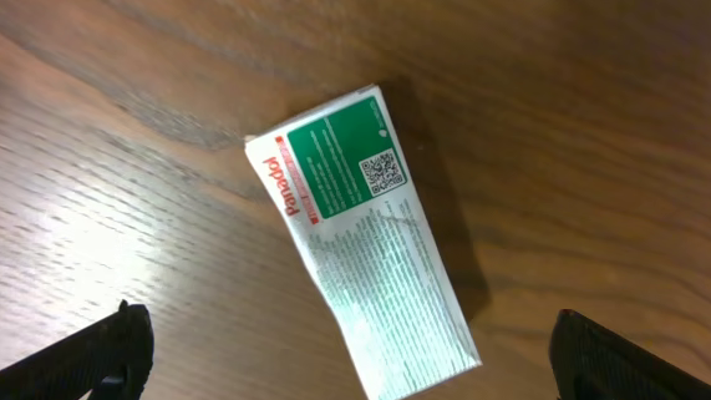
need distance the spot at <280, 244> to the spot at <629, 10>
In m, please. Format: JSON

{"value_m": 0.179}

Distance of the spot at <585, 303> from camera < 0.3 metres? Format: JSON

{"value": true}

Camera-to-spot at <559, 278> range (m)? Format: JSON

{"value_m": 0.193}

Based on this photo, what's the distance between the spot at <585, 303> and the spot at <51, 14> (m)? Format: JSON

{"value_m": 0.262}

The spot at <51, 14> is how far from the camera (m)? Format: JSON

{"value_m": 0.149}

